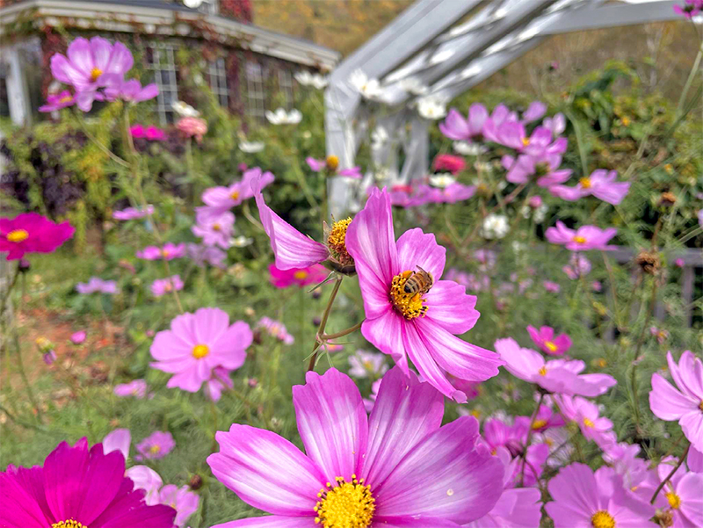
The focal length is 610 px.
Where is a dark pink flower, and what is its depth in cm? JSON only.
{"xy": [363, 460], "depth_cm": 18.5}
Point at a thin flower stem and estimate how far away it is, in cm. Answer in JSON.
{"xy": [324, 321], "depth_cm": 18.3}
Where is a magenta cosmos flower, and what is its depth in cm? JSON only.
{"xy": [415, 301], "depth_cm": 20.1}
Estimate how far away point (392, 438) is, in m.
0.18
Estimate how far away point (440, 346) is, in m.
0.20
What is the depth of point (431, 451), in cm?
17.5
